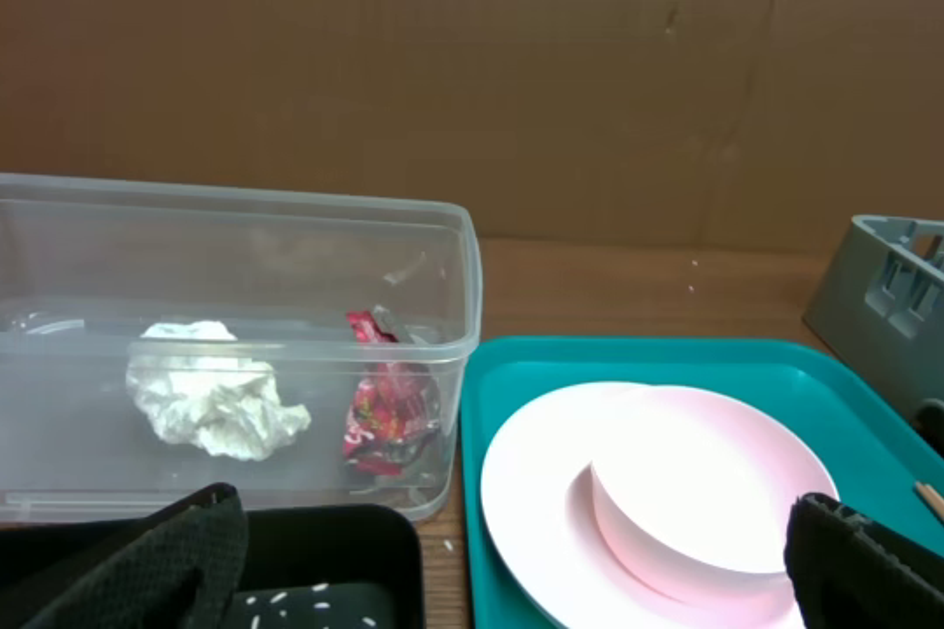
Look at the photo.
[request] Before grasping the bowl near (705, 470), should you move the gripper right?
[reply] yes
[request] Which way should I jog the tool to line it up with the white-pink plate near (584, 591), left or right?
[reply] right
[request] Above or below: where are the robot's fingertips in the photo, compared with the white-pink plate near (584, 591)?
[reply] above
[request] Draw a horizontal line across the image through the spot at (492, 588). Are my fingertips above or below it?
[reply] above
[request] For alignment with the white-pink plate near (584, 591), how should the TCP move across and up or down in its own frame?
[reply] 3.0 cm right / 15.2 cm down
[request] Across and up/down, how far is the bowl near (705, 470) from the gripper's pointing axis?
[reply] 10.5 cm right / 14.5 cm down
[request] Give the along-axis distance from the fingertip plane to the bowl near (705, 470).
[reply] 17.6 cm
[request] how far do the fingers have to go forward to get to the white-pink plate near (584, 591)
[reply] 10.4 cm
